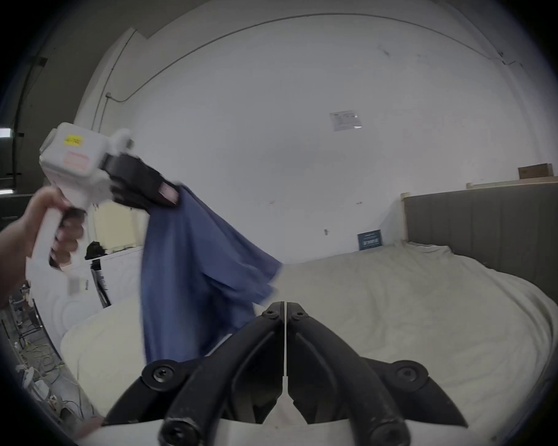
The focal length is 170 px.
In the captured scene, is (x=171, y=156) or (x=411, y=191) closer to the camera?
(x=411, y=191)

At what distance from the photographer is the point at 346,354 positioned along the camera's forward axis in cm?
5.2

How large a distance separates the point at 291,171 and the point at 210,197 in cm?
68.0

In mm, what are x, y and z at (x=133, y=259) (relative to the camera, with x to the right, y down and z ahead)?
(-1257, 307, 1138)

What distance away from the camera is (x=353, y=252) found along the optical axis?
1111 millimetres

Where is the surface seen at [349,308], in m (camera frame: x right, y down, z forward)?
(0.226, 0.276, 0.490)

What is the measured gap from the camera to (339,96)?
1103 millimetres

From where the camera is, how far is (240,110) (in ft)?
4.10

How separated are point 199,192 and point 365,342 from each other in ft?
4.79

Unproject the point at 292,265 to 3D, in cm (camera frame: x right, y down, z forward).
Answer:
(8.9, 28.2, 114.2)

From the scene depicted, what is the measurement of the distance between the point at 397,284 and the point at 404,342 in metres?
0.29

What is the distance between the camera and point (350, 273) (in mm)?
765

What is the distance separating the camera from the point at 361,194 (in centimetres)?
113.4

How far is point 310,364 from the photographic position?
0.06 meters

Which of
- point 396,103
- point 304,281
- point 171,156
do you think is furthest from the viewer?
point 171,156

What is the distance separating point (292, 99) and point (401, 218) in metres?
1.25

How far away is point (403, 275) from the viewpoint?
1.833 ft

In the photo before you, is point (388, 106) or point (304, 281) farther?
point (388, 106)

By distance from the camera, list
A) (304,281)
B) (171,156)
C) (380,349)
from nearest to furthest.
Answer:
(380,349) → (304,281) → (171,156)

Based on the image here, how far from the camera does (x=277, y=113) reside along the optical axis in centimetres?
120.0

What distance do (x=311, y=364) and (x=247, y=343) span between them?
30 millimetres

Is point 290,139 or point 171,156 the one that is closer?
point 290,139

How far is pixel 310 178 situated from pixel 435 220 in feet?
2.75
